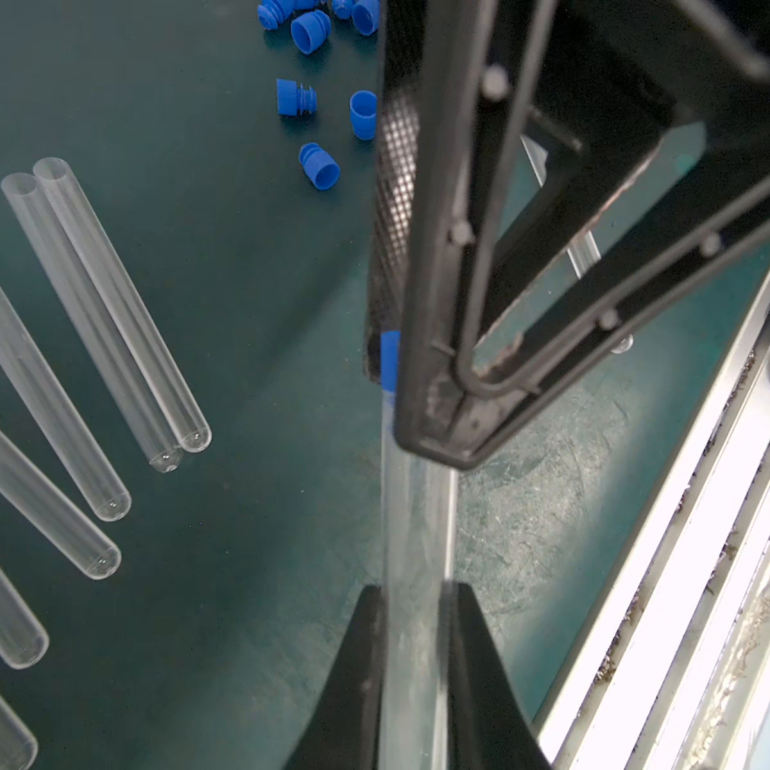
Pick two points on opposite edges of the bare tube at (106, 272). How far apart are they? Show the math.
Real size ≈ 15.9 cm
Opposite edges: (45, 158), (202, 449)
Size in the image = √((202 - 45)² + (449 - 158)²) = 331 px
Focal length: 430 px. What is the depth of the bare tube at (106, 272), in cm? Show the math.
Distance = focal length × real size / size in the image = 430 × 15.9 / 331 = 20.7 cm
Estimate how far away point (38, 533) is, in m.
0.182
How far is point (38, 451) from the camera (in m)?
0.188
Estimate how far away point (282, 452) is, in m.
0.201
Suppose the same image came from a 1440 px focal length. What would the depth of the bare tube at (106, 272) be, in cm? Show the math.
Distance = focal length × real size / size in the image = 1440 × 15.9 / 331 = 69.2 cm
